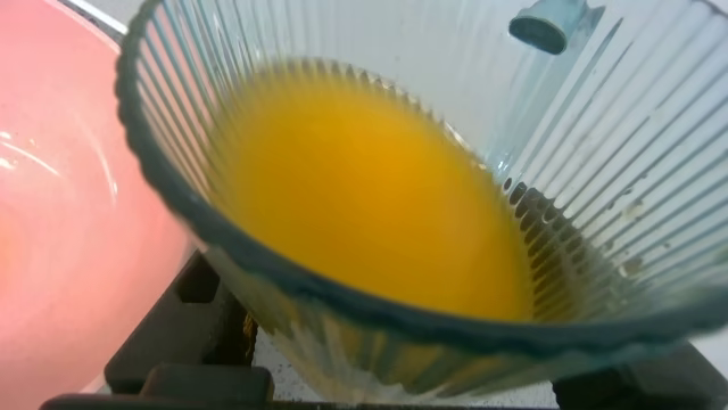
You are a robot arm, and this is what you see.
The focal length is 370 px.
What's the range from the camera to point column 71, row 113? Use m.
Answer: It's about 0.135 meters away.
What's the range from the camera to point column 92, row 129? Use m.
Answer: It's about 0.137 meters away.
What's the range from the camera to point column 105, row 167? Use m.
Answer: It's about 0.139 meters away.
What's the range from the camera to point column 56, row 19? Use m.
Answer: It's about 0.122 meters away.
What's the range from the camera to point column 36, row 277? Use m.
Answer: It's about 0.136 meters away.
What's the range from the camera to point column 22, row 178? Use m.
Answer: It's about 0.138 meters away.
